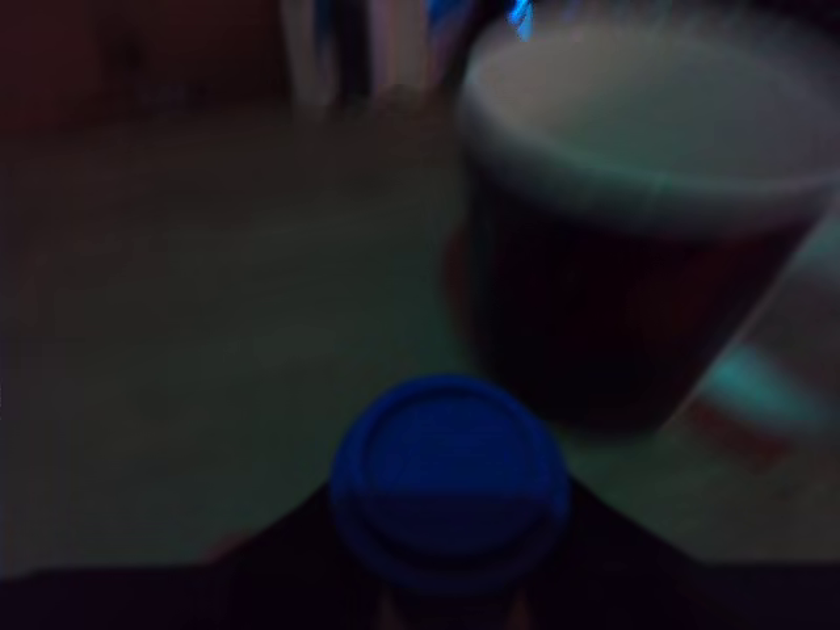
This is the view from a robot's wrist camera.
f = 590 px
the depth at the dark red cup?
Approximately 11.6cm.
